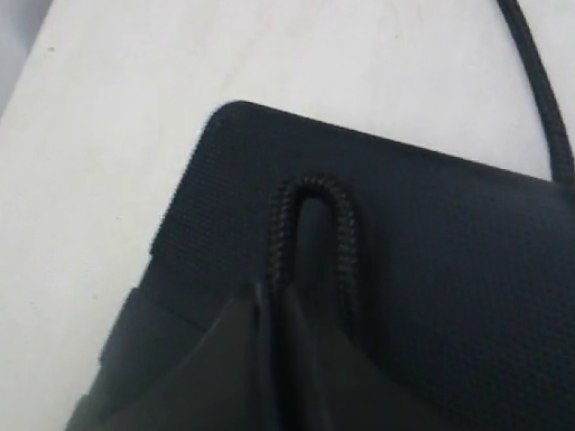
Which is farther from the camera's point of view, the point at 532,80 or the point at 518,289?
the point at 532,80

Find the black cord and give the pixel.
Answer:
[346,242]

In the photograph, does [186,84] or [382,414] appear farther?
[186,84]

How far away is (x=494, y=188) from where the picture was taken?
0.139 metres

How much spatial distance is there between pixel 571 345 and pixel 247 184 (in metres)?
0.098

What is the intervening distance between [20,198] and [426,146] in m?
0.231

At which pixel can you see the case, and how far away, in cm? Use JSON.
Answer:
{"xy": [462, 297], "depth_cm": 13.5}

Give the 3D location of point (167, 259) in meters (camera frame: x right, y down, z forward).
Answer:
(-0.039, 0.014, 0.180)

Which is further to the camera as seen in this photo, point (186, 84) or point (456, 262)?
point (186, 84)

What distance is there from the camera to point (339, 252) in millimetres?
144

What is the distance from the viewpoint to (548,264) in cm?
12.8

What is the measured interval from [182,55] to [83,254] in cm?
11.6

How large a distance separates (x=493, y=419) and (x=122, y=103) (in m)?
0.248

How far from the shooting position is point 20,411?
0.269 metres

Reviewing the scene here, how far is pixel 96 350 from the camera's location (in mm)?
259

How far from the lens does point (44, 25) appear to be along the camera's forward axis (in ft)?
1.168

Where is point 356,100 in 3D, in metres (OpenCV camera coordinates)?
(0.030, -0.049, 0.235)

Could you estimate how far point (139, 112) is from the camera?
29.4 centimetres

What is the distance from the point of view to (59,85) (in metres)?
0.330
